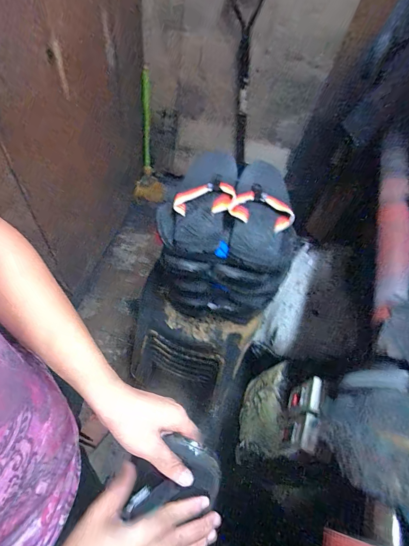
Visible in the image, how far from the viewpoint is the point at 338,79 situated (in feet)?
2.336

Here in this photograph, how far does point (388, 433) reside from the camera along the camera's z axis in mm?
277

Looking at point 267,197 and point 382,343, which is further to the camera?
point 267,197

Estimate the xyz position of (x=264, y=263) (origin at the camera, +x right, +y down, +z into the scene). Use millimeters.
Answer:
(102, -12, 558)

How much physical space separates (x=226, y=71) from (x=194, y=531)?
1263 millimetres

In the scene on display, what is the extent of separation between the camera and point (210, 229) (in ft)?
1.880

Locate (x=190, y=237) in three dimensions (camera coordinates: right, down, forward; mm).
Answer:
(-29, -59, 560)

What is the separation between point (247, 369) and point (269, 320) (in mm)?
162

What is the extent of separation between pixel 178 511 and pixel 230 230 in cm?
44.3

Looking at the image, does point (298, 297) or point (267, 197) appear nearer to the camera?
point (267, 197)

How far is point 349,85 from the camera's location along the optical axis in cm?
69.1

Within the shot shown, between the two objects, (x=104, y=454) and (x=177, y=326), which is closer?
(x=104, y=454)

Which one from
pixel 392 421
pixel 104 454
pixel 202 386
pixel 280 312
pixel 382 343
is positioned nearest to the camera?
pixel 392 421

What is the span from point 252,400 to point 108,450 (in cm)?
36.3

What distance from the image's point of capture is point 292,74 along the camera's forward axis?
37.44 inches

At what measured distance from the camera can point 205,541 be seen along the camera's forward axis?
292 millimetres

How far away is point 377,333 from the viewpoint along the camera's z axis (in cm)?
37.5

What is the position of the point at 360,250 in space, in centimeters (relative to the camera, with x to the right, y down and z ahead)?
(35.0, -4.4, 75.8)

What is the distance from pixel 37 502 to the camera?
0.319 metres

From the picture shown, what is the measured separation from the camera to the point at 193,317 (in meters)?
0.716

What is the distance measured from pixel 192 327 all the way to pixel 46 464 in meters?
0.427

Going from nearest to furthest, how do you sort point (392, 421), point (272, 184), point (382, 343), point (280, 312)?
point (392, 421) < point (382, 343) < point (272, 184) < point (280, 312)

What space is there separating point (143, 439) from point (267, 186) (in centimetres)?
55.5
